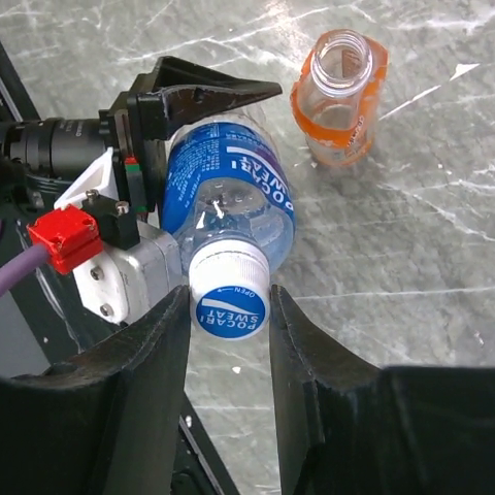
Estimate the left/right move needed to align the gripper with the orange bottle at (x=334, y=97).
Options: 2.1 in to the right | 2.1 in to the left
2.1 in to the right
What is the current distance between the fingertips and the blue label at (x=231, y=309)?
0.5 in
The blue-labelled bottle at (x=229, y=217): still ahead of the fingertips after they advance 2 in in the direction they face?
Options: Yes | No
No
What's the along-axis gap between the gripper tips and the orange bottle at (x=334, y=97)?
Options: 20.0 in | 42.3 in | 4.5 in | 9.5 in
4.5 in
